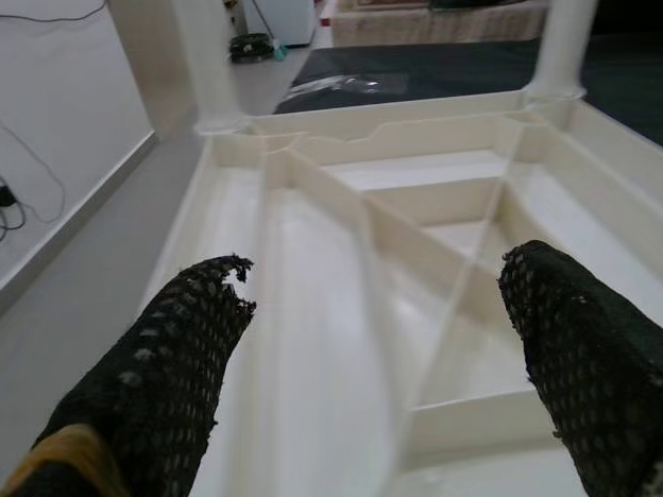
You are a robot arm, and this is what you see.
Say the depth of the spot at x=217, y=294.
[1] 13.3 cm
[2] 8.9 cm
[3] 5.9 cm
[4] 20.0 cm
2
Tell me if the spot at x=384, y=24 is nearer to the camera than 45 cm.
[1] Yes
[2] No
2
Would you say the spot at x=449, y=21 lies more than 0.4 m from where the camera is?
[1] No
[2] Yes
2
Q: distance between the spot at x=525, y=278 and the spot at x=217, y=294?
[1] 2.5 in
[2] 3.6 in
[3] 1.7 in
1
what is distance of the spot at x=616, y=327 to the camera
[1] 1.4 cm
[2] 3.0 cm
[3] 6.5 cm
3
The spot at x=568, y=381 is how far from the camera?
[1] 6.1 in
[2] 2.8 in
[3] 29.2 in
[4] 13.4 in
2
